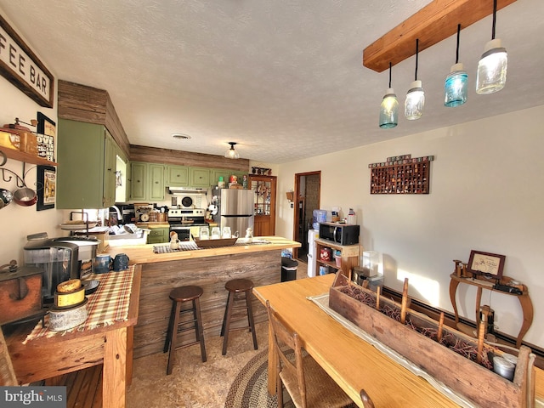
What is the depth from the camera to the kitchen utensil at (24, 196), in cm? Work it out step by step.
Opposite edges: (12, 196), (37, 196)
Physical span across the line of sight ≈ 14.2 cm
Apparent span = 37 - 12 = 25 px
Focal length ≈ 220 px
Depth = focal length × physical span / apparent span = 220 × 14.2 / 25 = 125.0 cm
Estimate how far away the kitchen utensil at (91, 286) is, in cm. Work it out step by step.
Opposite edges: (83, 283), (99, 283)
Physical span across the line of sight ≈ 10.5 cm
Apparent span = 99 - 83 = 16 px
Depth = focal length × physical span / apparent span = 220 × 10.5 / 16 = 144.4 cm
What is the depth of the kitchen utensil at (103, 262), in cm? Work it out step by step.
Opposite edges: (102, 254), (102, 273)
Physical span across the line of sight ≈ 14.9 cm
Apparent span = 273 - 254 = 19 px
Depth = focal length × physical span / apparent span = 220 × 14.9 / 19 = 172.5 cm
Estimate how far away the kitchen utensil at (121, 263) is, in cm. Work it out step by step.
Opposite edges: (120, 253), (120, 271)
Physical span across the line of sight ≈ 14.1 cm
Apparent span = 271 - 253 = 18 px
Depth = focal length × physical span / apparent span = 220 × 14.1 / 18 = 172.3 cm
